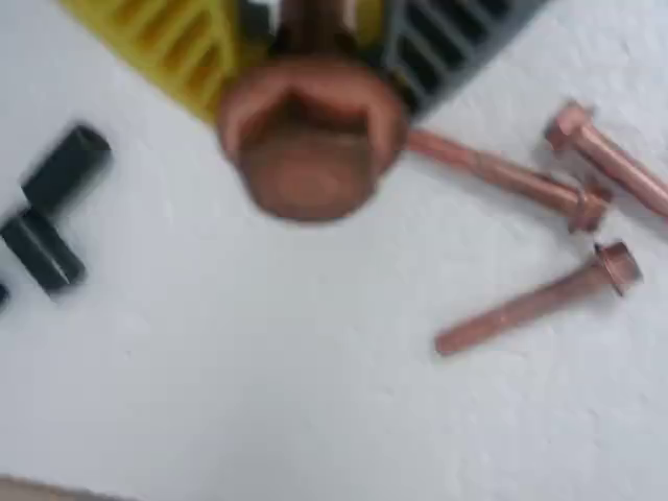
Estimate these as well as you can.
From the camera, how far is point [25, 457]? 27.4 cm.
